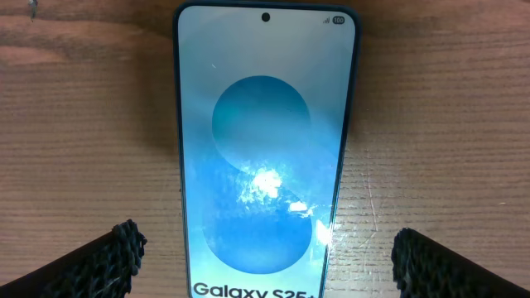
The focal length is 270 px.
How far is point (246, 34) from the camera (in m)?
0.105
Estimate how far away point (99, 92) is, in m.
0.124
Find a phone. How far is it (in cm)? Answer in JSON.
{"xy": [266, 54], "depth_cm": 10.7}
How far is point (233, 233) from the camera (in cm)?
13.4
